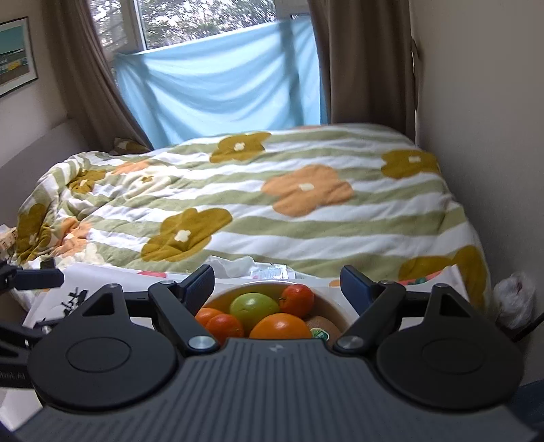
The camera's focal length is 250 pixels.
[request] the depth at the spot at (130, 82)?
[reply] Roughly 4.4 feet.
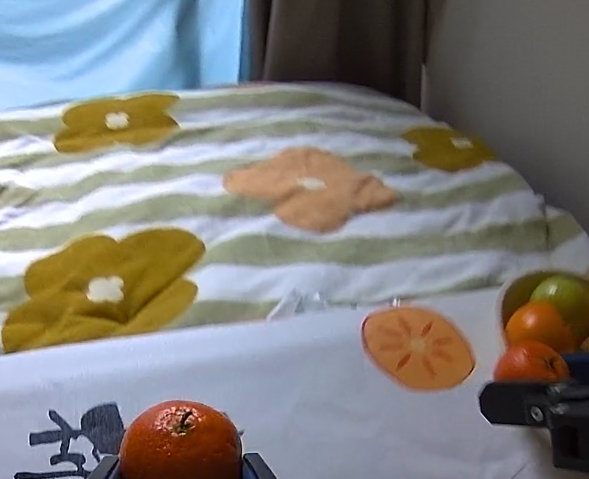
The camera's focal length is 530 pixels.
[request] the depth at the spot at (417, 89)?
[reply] Roughly 5.1 feet.
